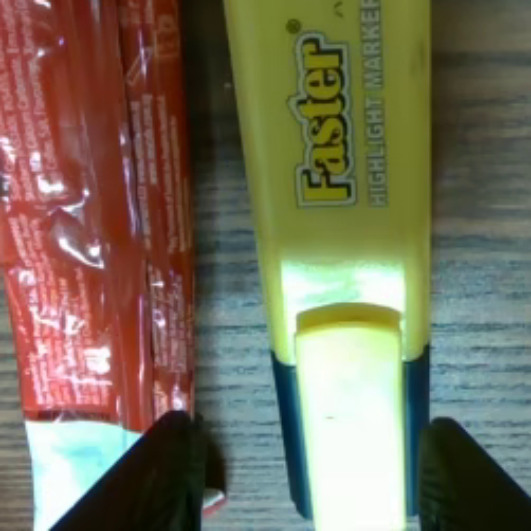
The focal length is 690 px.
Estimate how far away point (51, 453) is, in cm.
11.3
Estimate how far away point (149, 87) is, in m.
0.089
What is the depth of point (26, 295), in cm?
10.3
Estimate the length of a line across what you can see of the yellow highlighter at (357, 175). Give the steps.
Actual span ~ 2.4 cm
Edge pixels: (248, 176), (430, 175)
Span in pixels = sqrt((430 - 248)**2 + (176 - 175)**2) = 182 px
